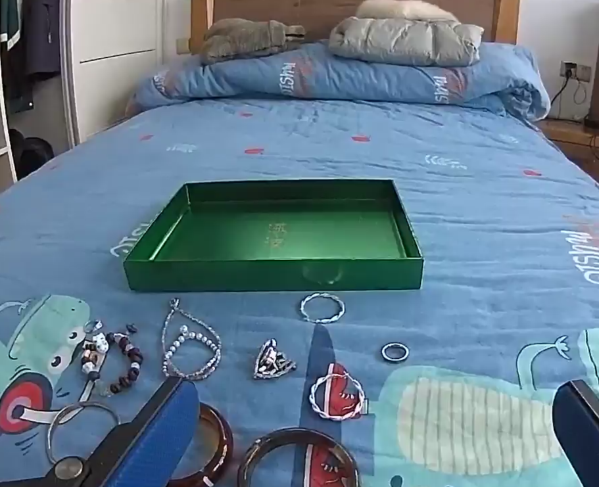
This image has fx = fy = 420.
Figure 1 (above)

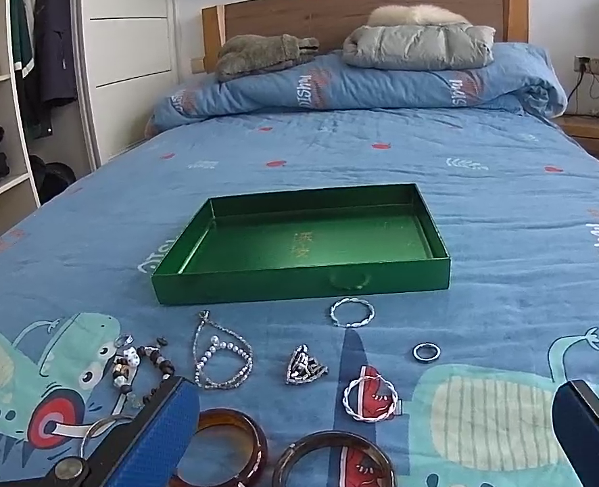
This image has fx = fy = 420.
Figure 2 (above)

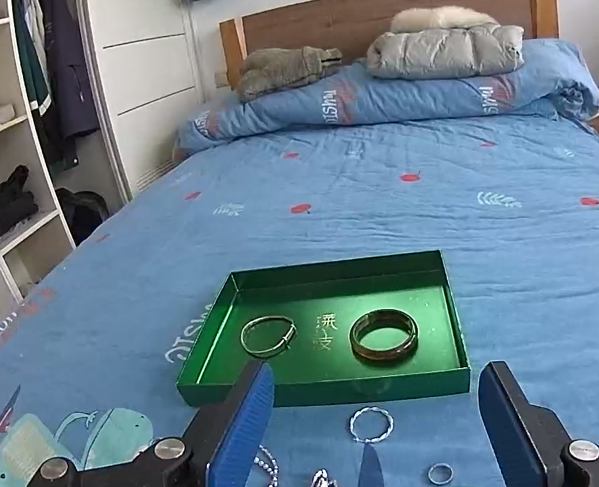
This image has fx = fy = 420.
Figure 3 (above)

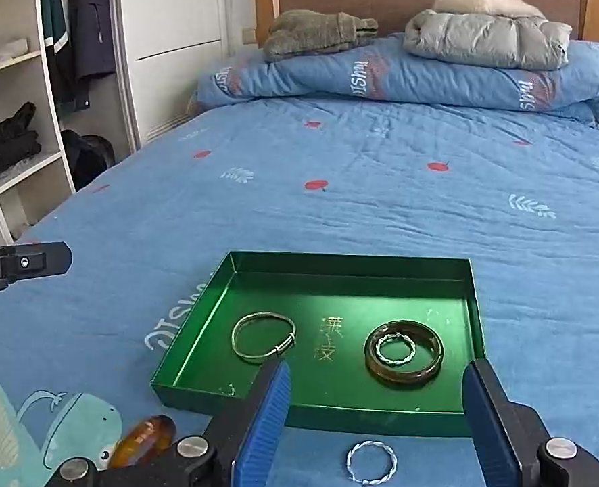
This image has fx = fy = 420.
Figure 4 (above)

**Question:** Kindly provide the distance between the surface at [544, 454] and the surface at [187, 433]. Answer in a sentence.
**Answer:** My estimate is 0.34 m.

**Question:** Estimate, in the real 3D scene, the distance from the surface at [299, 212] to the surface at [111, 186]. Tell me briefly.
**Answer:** ~0.52 m

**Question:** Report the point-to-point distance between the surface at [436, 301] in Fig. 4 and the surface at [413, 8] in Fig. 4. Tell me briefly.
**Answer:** Best guess: 1.53 m.

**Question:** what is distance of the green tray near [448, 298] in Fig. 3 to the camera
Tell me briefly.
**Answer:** 0.46 m.

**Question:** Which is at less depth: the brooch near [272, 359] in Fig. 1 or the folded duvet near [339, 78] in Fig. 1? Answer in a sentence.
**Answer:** The brooch is the nearer one.

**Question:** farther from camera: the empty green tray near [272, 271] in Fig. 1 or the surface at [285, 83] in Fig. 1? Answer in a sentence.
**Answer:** The surface at [285, 83] in Fig. 1 lies farther out.

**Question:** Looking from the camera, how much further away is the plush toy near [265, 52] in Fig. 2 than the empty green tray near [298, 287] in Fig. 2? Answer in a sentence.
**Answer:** The plush toy near [265, 52] in Fig. 2 is 1.08 m farther back.

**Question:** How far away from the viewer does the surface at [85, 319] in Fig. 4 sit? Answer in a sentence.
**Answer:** The depth is 0.50 m.

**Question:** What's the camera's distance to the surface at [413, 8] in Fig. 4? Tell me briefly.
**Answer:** About 1.51 m.

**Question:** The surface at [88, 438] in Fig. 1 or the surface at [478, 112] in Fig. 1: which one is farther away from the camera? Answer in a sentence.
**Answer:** I'd go with the surface at [478, 112] in Fig. 1.

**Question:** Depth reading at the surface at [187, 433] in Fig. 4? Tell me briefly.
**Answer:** 0.34 m or so.

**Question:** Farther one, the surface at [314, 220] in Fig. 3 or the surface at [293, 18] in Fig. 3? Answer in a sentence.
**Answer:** That's the surface at [293, 18] in Fig. 3.

